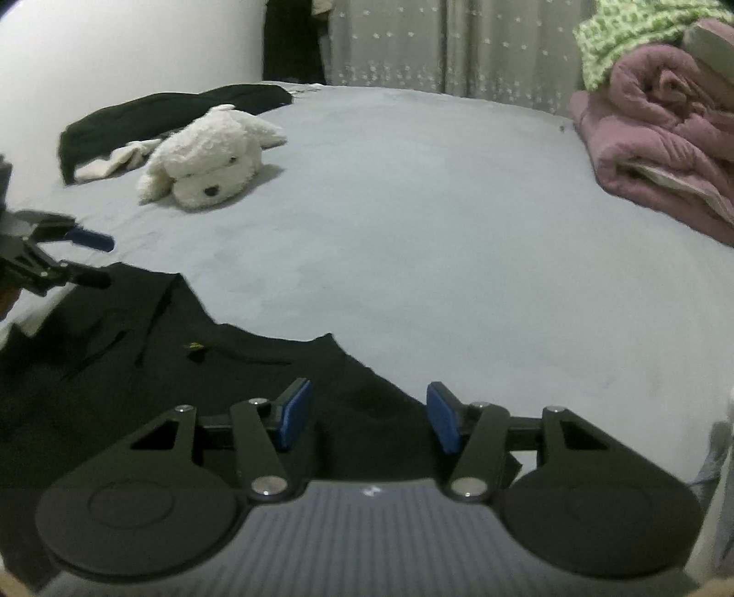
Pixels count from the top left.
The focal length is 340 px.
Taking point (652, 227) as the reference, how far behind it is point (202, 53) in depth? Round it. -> roughly 111 cm
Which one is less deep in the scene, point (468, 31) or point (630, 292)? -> point (630, 292)
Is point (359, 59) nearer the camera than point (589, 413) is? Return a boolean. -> false
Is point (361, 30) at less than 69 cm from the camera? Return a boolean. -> false
